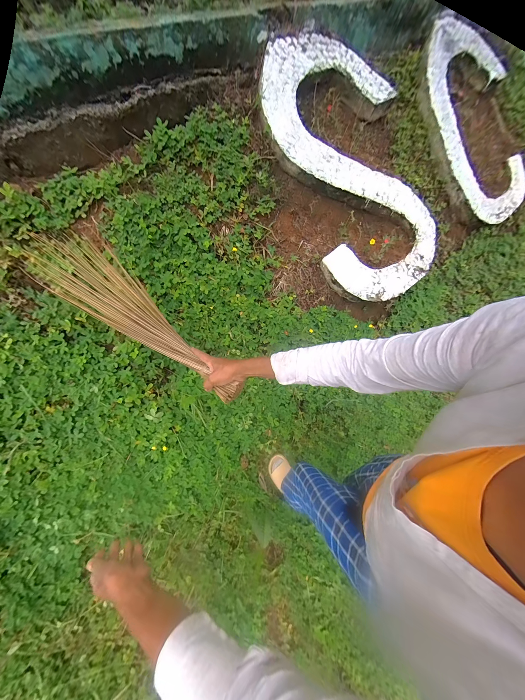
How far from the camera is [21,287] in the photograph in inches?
31.70

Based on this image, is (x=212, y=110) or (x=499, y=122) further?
(x=499, y=122)

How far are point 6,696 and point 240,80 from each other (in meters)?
2.513

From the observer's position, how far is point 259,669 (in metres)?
0.233

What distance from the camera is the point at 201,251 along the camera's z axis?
95.3 cm

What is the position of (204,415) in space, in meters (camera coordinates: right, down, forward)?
(-0.260, 0.293, 1.020)

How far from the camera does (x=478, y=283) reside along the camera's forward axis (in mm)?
1601

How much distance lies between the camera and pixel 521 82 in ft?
4.821

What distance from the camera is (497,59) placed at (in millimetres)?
1314

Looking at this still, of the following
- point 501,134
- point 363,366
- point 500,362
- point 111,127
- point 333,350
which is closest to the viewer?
point 500,362

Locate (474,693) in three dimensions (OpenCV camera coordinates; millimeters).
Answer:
(121, 196, 130)

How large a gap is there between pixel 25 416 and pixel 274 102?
155.4cm

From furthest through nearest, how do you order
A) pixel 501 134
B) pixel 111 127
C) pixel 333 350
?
pixel 501 134 > pixel 111 127 > pixel 333 350

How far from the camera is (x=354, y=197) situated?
43.49 inches

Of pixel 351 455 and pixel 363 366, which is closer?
pixel 363 366

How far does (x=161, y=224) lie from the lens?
35.74 inches

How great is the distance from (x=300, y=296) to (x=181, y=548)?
128.1cm

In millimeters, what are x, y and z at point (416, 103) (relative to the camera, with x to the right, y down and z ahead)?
(810, -1301, 1201)

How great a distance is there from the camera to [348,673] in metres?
0.877

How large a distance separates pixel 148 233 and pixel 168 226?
0.273 feet

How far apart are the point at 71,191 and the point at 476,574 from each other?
4.370ft

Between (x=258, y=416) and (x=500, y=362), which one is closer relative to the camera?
(x=500, y=362)

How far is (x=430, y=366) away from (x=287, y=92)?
135.0 cm
